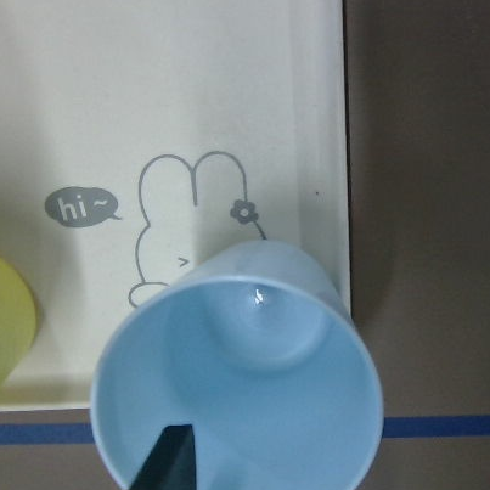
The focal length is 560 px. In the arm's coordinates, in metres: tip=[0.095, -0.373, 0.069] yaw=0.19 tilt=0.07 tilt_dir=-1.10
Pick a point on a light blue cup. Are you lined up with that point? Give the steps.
Light blue cup: at (248, 353)
Spot straight below the gripper: (372, 435)
Offset right in the image: about -0.044 m
Offset up in the image: about -0.004 m
Image right, in the arm's axes = (cos(yaw), sin(yaw)) = (cos(0.19), sin(0.19)) = (0.982, 0.189)
Image up, in the arm's axes = (-sin(yaw), cos(yaw)) = (-0.189, 0.982)
Move = offset right * image right + offset up * image up = -0.044 * (0.982, 0.189) + (-0.004) * (-0.189, 0.982) = (-0.042, -0.012) m
Goal = tip + move = (0.095, -0.373) + (-0.042, -0.012) = (0.053, -0.385) m
Length of the move = sqrt((-0.042)^2 + (-0.012)^2) = 0.044 m
Lined up (within 0.02 m)? 0.044 >= 0.02, so no
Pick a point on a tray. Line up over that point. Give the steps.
Tray: at (140, 94)
Spot straight below the gripper: (372, 435)
Offset right in the image: about -0.079 m
Offset up in the image: about 0.101 m
Image right, in the arm's axes = (cos(yaw), sin(yaw)) = (cos(0.19), sin(0.19)) = (0.982, 0.189)
Image up, in the arm's axes = (-sin(yaw), cos(yaw)) = (-0.189, 0.982)
Move = offset right * image right + offset up * image up = -0.079 * (0.982, 0.189) + 0.101 * (-0.189, 0.982) = (-0.097, 0.084) m
Goal = tip + move = (0.095, -0.373) + (-0.097, 0.084) = (-0.002, -0.289) m
Length of the move = sqrt((-0.097)^2 + 0.084^2) = 0.128 m
Lined up to begin with (within 0.02 m)? 0.128 >= 0.02, so no
